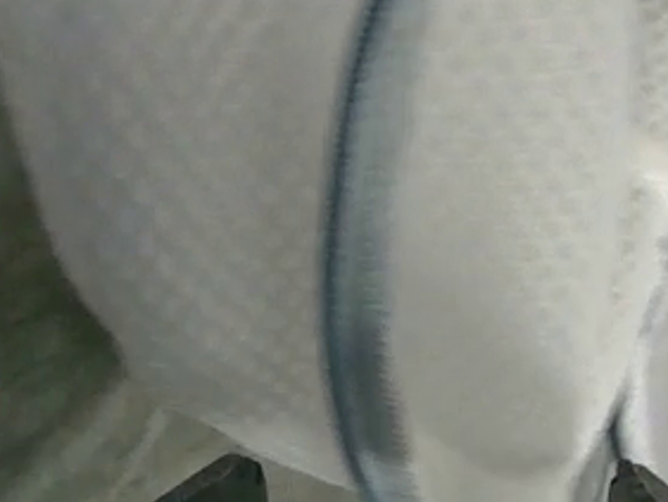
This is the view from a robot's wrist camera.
what depth is pixel (440,272) at
Spell it out.
Thirteen centimetres.
Give the depth of pixel (293,193) relative to the camera. Spell it out.
Twelve centimetres.
how far is pixel (493,122) from pixel (60,162) in real life
Spell it out.
Five centimetres.
What's the depth of pixel (493,122) in this frame? Spell it out.
Twelve centimetres.
Depth of pixel (60,162) from the viewer? Spell it out.
Thirteen centimetres.
Can you tell how far pixel (108,67) is from the camera? Spell it out.
Twelve centimetres.
